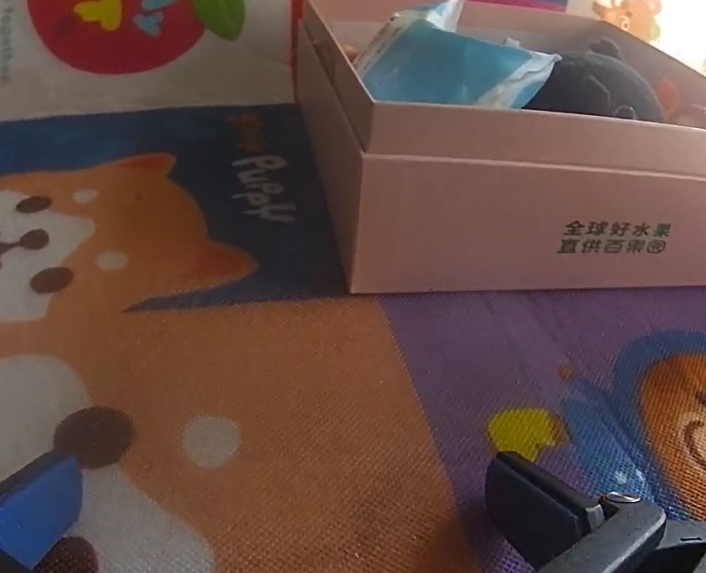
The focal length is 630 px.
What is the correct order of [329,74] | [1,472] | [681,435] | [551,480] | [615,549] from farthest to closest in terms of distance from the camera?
[329,74]
[681,435]
[1,472]
[551,480]
[615,549]

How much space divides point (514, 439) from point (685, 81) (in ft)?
0.75

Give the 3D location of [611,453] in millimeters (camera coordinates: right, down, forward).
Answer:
(76, 47, 168)

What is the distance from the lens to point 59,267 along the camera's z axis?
221 millimetres

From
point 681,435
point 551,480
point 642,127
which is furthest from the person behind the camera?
point 642,127

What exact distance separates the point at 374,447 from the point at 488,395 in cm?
4.1

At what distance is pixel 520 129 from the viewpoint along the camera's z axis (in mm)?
191

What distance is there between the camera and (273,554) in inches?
5.39

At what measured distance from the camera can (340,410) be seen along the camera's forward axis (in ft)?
0.58

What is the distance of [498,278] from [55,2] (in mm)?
307

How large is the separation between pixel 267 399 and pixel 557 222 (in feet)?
0.38

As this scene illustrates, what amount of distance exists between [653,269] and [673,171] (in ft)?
0.14

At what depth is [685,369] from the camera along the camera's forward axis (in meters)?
0.20

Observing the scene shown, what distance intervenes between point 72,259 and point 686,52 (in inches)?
18.82

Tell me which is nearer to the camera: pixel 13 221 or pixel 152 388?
pixel 152 388

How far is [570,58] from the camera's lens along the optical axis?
24.1cm

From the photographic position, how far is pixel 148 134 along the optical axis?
0.32 metres

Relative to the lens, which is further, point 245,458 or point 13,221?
point 13,221

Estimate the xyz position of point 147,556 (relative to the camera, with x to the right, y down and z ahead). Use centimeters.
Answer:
(-4.7, 6.3, 13.2)

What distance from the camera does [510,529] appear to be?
0.13 metres

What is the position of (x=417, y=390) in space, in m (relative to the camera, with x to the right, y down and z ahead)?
(0.019, 0.030, 0.184)

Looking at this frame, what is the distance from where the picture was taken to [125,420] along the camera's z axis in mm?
165

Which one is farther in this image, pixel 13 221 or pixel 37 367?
pixel 13 221
